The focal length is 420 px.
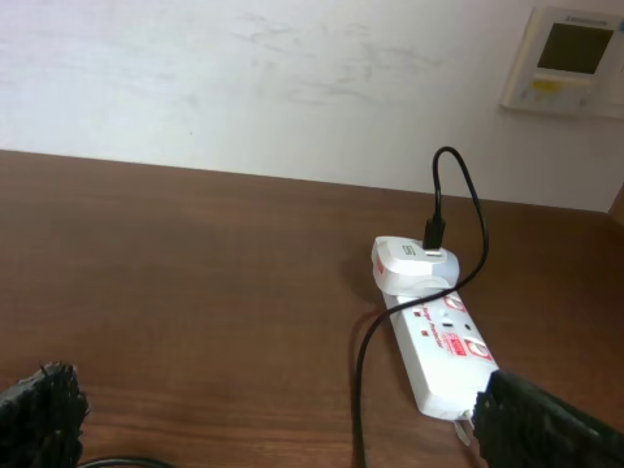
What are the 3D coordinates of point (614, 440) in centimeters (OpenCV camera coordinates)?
(4.5, 3.1, 6.5)

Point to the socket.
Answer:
[442, 350]

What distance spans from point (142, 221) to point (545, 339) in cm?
41.8

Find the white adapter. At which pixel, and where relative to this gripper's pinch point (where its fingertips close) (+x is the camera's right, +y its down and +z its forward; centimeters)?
[412,260], offset (9.0, -1.2, 26.6)

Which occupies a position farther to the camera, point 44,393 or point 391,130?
point 391,130

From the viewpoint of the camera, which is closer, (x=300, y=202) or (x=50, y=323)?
(x=50, y=323)

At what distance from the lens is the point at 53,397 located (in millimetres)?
81

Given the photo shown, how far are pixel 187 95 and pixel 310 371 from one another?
1.329 ft

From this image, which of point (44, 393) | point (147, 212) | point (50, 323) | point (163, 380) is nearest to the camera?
point (44, 393)

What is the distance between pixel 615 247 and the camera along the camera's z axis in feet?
1.924

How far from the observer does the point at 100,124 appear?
55.7 centimetres

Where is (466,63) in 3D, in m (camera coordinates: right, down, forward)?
(0.200, -0.223, 0.560)

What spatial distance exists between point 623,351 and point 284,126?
17.66 inches

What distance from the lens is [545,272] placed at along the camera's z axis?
1.639 feet

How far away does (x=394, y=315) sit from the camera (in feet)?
1.192

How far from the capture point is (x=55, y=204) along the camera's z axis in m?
0.458

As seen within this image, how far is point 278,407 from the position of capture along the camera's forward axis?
0.925ft

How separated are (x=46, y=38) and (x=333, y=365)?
51.8 cm

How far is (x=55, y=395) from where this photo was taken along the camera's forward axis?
81 mm

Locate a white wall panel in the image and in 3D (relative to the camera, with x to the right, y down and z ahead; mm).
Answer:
(581, 59), at (346, -225, 560)
